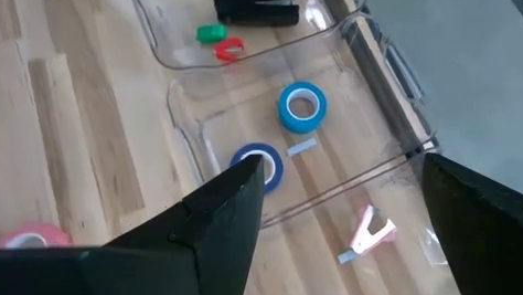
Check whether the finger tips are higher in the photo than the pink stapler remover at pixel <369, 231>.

Yes.

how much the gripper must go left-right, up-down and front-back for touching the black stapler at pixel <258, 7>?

8.9 cm to the left, then 1.1 cm up, then 41.3 cm forward.

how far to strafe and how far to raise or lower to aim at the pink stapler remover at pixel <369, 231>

5.5 cm to the right, then 23.9 cm down.

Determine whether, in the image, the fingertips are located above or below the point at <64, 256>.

Above.

